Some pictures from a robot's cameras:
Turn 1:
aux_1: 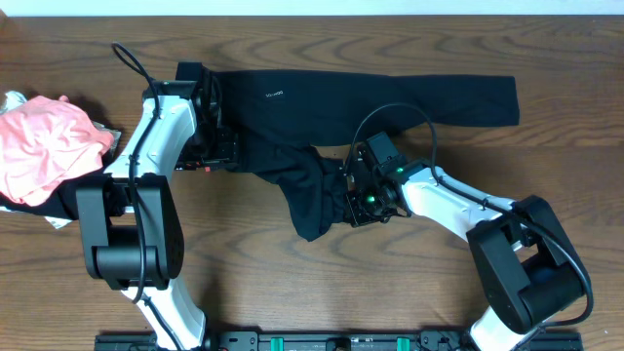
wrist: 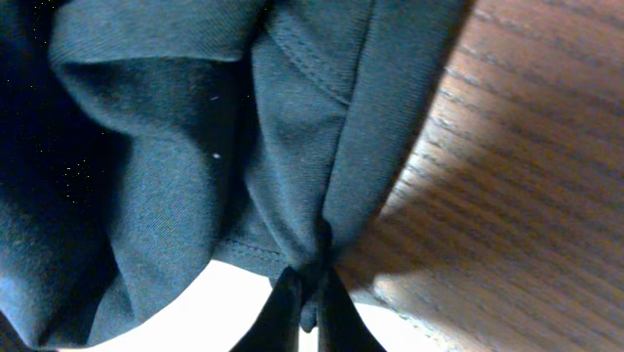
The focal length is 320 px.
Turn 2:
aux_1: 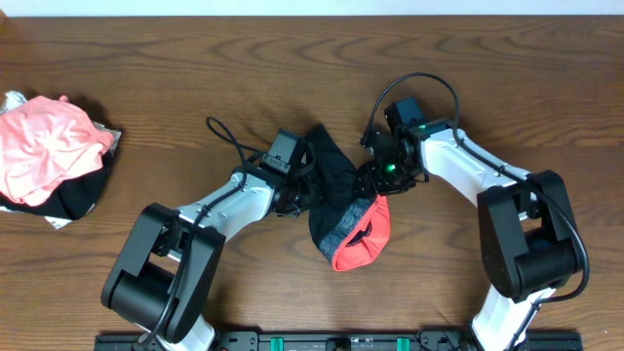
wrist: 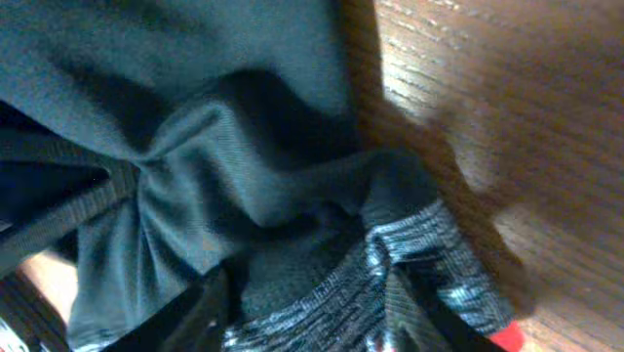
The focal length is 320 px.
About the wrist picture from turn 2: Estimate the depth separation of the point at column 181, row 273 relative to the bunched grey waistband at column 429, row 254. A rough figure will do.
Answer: 2 centimetres.
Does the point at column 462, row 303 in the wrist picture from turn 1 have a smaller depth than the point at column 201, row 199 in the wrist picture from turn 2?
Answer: Yes.
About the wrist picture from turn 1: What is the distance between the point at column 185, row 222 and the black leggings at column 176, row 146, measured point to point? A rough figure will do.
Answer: 2 centimetres.
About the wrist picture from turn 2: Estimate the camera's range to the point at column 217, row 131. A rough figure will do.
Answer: 10 centimetres.
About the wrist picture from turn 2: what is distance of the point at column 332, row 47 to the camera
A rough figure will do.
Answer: 8 centimetres.
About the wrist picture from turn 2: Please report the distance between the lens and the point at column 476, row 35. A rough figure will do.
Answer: 7 centimetres.
